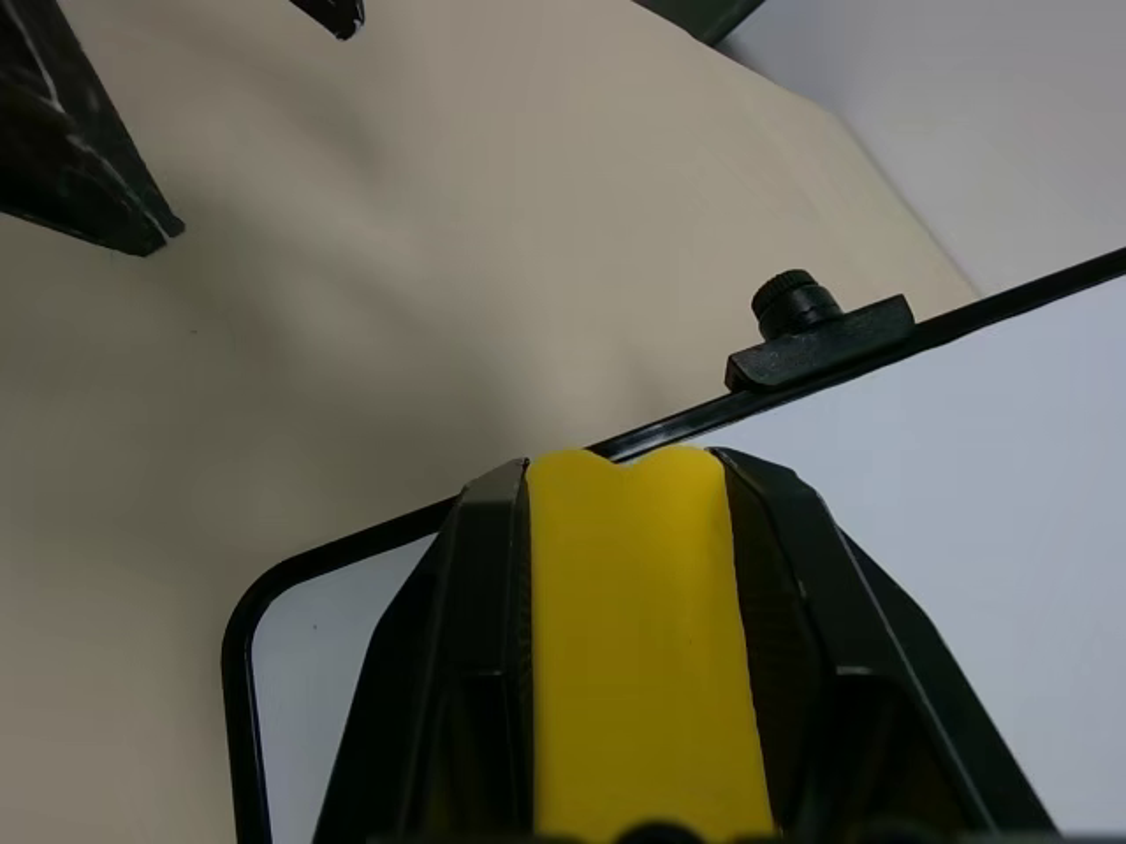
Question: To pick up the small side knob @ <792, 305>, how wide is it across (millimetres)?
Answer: 13mm.

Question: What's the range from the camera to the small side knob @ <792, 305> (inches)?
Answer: 5.0in.

